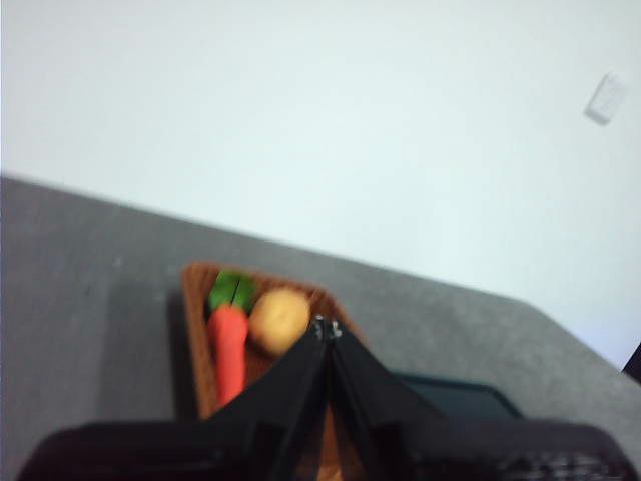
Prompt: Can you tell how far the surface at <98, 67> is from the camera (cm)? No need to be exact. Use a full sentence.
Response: The distance between the lens and the surface at <98, 67> is 65 centimeters.

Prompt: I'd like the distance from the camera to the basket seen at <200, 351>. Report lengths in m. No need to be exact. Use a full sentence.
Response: In camera coordinates, the basket seen at <200, 351> has a depth of 0.37 meters.

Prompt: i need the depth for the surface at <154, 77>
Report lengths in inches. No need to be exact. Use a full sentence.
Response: Measured from the camera, the surface at <154, 77> is 27 inches away.

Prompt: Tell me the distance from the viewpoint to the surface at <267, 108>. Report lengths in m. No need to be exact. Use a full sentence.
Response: From the lens, the surface at <267, 108> is about 0.76 meters away.

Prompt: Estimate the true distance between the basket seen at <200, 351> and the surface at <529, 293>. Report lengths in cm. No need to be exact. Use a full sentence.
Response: Measured point to point, the basket seen at <200, 351> and the surface at <529, 293> are 106 centimeters apart.

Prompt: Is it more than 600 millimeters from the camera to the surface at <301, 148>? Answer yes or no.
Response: yes

